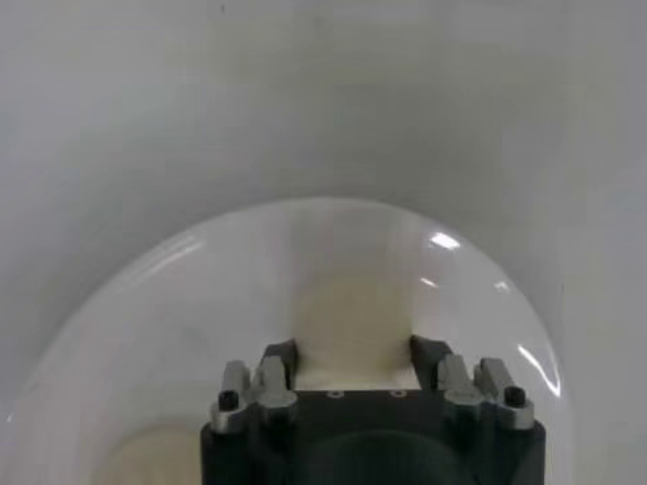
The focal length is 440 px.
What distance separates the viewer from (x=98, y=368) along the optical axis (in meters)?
0.214

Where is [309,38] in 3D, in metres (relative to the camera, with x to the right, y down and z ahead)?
(-0.008, -0.113, 0.242)

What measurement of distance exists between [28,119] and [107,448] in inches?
6.64

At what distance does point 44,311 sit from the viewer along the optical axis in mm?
218

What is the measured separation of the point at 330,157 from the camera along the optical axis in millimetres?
247

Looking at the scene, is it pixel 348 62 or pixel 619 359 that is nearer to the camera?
pixel 348 62

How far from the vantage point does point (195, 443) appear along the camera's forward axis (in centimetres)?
23.1

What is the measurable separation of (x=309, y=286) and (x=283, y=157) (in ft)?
0.238

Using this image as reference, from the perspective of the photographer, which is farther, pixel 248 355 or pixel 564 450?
pixel 564 450

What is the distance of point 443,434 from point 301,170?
15.4cm

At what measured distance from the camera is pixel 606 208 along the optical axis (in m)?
0.287

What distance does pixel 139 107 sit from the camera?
225 millimetres

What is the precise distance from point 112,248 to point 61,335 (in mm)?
47

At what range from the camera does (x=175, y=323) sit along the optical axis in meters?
0.224

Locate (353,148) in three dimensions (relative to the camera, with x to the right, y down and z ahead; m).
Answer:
(0.018, -0.054, 0.250)

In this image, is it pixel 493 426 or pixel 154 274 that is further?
pixel 154 274

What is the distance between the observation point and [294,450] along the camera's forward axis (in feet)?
0.447
